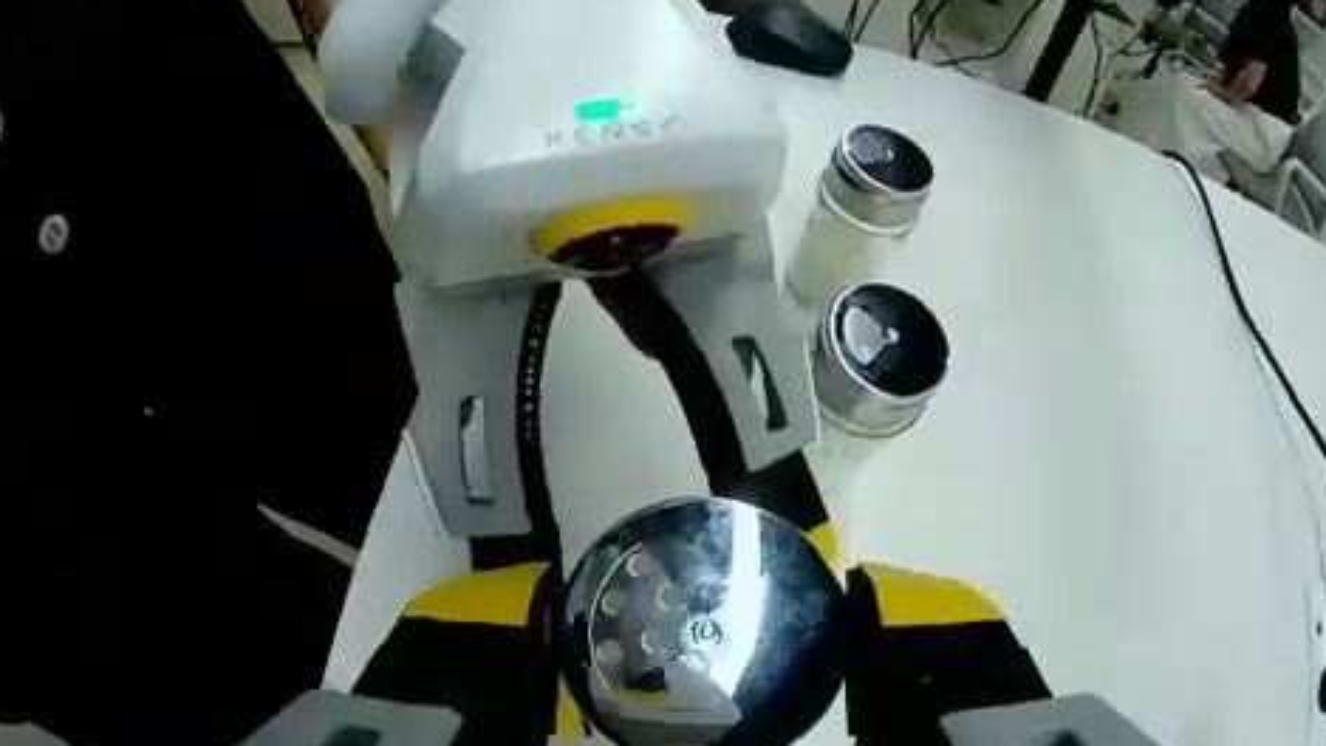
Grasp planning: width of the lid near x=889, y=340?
About 1.7 inches.
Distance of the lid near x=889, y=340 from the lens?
About 7.1 inches.
